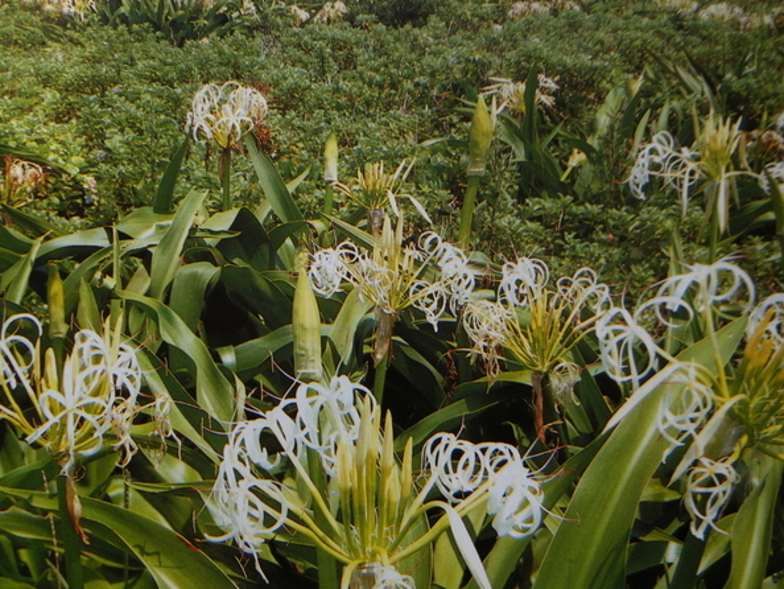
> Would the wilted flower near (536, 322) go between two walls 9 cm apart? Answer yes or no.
no
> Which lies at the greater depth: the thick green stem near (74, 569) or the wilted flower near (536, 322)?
wilted flower
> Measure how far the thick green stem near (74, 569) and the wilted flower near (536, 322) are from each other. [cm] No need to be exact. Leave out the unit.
52
